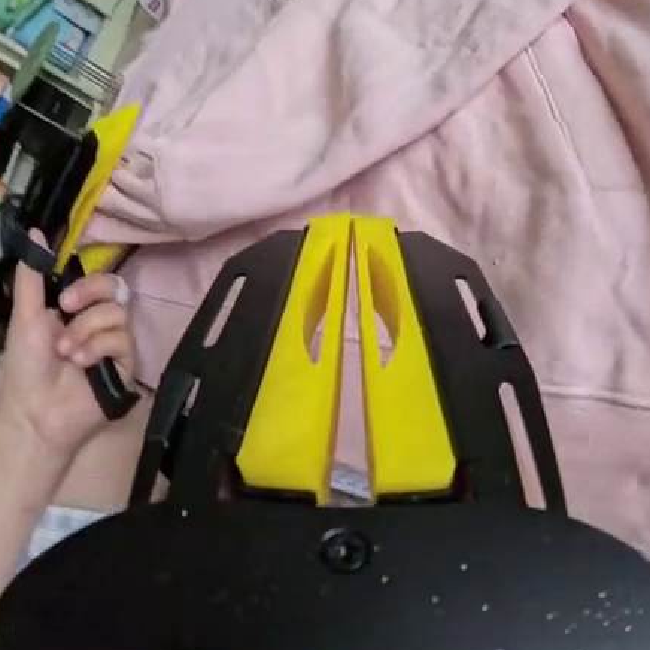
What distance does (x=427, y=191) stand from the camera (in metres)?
0.25

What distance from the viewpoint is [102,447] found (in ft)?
1.19

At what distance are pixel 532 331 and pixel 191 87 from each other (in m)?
0.46

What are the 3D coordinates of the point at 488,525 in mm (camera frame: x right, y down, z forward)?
(21, 28, 53)

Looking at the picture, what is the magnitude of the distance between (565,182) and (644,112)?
0.07 metres

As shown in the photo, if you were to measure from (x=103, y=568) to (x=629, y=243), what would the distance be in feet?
0.80

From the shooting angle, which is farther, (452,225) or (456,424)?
(452,225)

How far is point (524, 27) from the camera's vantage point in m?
0.21

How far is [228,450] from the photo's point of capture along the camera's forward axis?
0.226 ft

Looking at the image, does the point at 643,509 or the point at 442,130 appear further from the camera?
the point at 442,130

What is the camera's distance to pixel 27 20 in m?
1.62

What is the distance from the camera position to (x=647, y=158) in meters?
0.18

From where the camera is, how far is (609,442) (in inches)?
7.33

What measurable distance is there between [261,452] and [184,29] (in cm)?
64.3

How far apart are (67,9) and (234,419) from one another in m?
2.97

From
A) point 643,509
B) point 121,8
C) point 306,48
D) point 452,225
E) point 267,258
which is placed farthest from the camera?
point 121,8

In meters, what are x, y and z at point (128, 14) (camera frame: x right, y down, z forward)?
(-1.347, -1.932, 2.055)

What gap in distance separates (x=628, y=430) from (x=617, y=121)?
176mm

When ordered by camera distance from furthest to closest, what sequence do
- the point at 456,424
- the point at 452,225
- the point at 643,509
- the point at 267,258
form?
the point at 452,225, the point at 643,509, the point at 267,258, the point at 456,424

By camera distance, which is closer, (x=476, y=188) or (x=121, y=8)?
(x=476, y=188)

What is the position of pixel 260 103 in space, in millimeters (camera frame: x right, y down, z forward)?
(-64, -203, 351)

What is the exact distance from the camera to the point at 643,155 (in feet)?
0.59

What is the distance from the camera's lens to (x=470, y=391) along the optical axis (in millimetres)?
74
